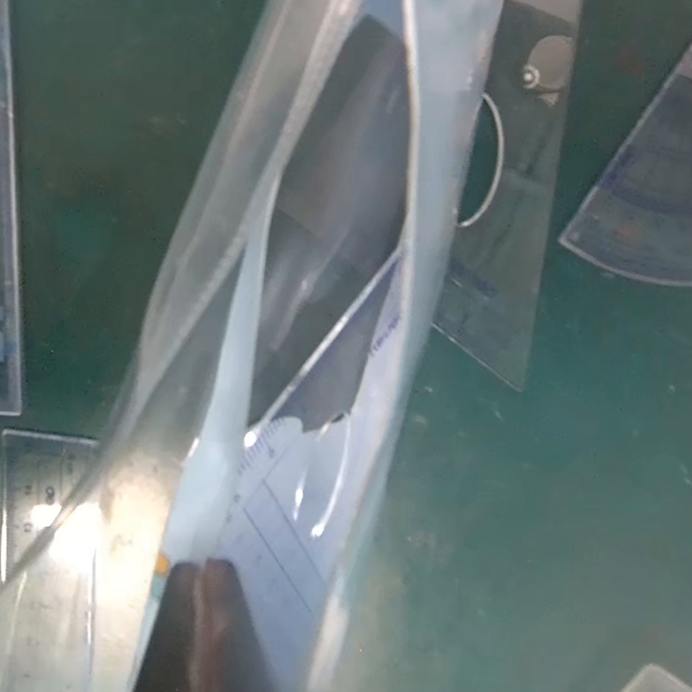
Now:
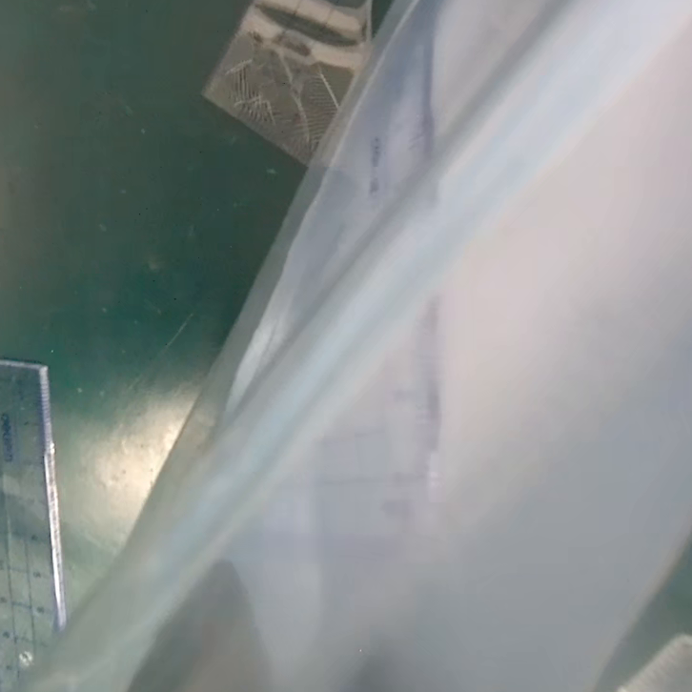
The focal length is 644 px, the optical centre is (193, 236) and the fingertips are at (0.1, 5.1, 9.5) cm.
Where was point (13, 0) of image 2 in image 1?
[106, 107]
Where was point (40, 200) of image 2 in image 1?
[110, 288]
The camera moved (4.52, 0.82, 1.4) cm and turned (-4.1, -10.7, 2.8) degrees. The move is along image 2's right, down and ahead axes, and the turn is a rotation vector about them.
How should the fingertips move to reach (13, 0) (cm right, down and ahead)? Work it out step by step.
Same point in image 1: (106, 107)
Lens distortion: small
Without the rotation = (106, 107) rotated by (4.1, 10.7, -2.8) degrees = (219, 61)
Shift in x = 219 − 13 = 206 px
Pixels from centre = 219 − 193 = 26 px
Depth = (focal length × move right − pixels from centre × move ahead) / shift = (644 × 4.52 − 26 × 1.4) / 206 = (2910.88 − 36.4) / 206 = 2874.48 / 206 = 14.0 cm
Right of the camera ≈ -3.9 cm
Down from the camera ≈ -4.8 cm
Offset = (right, down, depth) − fingertips = (-3.9, -4.8, 14.0) − (0.1, 5.1, 9.5) = (-4.0, -9.9, 4.5) cm
Is that point where the fingertips would close? no
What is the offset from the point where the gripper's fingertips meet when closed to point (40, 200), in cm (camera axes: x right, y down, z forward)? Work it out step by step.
Same point in image 1: (110, 288)
Lens distortion: small
Without the rotation = (110, 288) rotated by (4.1, 10.7, -2.8) degrees = (232, 243)
Shift in x = 232 − 40 = 192 px
Pixels from centre = 232 − 193 = 39 px
Depth = (focal length × move right − pixels from centre × move ahead) / shift = (644 × 4.52 − 39 × 1.4) / 192 = (2910.88 − 54.6) / 192 = 2856.28 / 192 = 14.9 cm
Right of the camera = (x − centre x) × depth / focal length = (40 − 193) × 14.9 / 644 = -3.5 cm
Down from the camera = (y − centre y) × depth / focal length = (200 − 236) × 14.9 / 644 = -0.8 cm
Offset = (right, down, depth) − fingertips = (-3.5, -0.8, 14.9) − (0.1, 5.1, 9.5) = (-3.6, -5.9, 5.4) cm
Is that point where the fingertips would close? no
